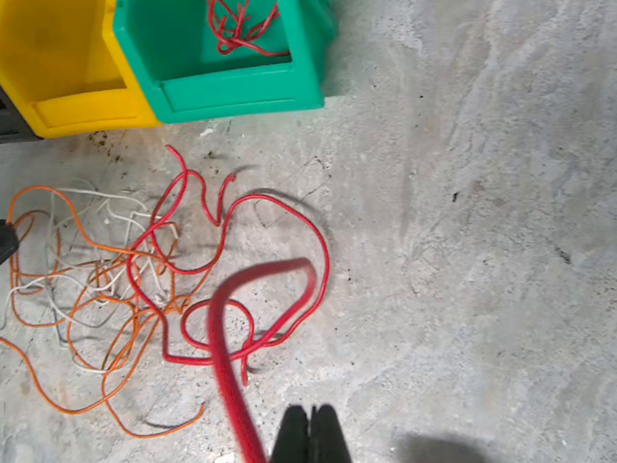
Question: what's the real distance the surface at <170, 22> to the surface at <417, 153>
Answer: 18.6 centimeters

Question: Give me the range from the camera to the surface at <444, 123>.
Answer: 26.3 centimeters

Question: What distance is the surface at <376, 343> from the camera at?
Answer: 27.1 centimeters

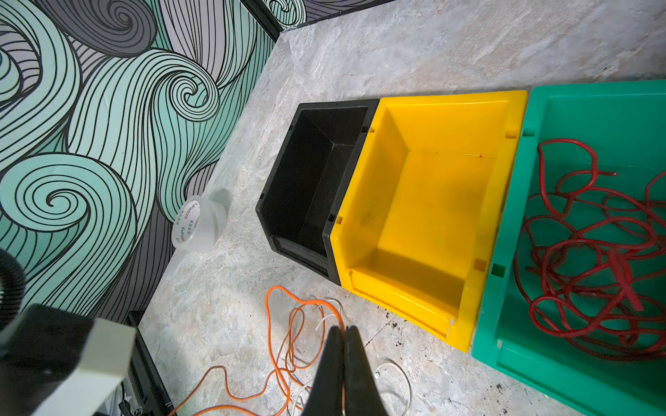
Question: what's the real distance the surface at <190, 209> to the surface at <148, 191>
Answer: 14.8 centimeters

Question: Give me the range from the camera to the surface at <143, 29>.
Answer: 44.4 centimeters

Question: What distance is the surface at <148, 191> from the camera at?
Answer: 50.5 centimeters

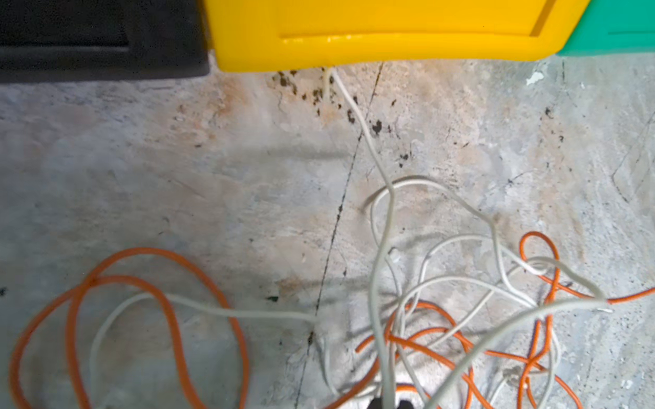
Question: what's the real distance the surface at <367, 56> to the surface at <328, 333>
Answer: 8.8 centimeters

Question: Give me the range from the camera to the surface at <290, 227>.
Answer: 12.7 centimeters

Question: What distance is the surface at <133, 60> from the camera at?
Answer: 8.9 centimeters

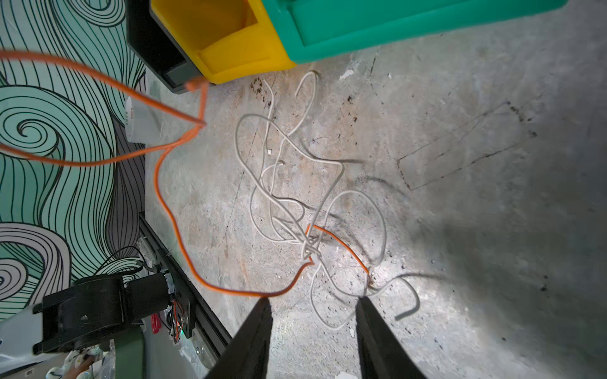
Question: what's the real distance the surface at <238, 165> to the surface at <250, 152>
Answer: 2.6 centimeters

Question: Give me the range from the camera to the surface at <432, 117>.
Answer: 11.3 centimeters

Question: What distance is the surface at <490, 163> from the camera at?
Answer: 9.9 centimeters

